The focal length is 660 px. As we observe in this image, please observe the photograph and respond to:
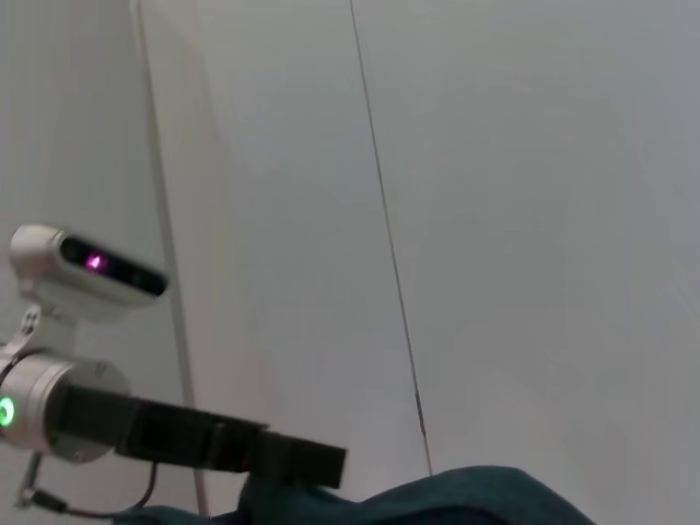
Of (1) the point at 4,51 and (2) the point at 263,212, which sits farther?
(1) the point at 4,51

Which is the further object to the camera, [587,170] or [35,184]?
[35,184]

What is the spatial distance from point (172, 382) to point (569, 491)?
46.20 inches

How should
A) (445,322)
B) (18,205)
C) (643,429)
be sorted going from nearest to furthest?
(643,429), (445,322), (18,205)

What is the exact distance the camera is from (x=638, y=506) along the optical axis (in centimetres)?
49.4

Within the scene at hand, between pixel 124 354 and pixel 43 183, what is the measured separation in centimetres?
42.2

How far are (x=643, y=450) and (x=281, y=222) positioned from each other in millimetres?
599

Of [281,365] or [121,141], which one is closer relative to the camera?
[281,365]

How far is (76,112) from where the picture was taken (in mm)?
1541

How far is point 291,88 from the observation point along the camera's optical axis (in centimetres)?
88.5

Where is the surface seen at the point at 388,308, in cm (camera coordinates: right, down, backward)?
(3.5, 5.1, -74.9)

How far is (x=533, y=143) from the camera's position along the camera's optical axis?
53.4cm

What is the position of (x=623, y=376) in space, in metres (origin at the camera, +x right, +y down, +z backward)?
(0.195, 0.082, -0.488)

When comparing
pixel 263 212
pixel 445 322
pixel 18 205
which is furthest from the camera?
pixel 18 205

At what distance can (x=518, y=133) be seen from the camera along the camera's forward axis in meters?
0.546

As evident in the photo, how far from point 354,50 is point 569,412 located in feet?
1.483

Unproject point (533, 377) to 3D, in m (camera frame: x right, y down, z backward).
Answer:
(0.150, 0.097, -0.567)

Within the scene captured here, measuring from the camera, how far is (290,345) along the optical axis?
3.188 ft

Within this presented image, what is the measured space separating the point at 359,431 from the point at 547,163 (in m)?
0.444

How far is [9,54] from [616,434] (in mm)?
1513

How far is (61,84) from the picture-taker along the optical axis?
153.6 centimetres

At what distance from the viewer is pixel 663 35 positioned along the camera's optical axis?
1.399ft

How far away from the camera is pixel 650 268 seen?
45.6 centimetres
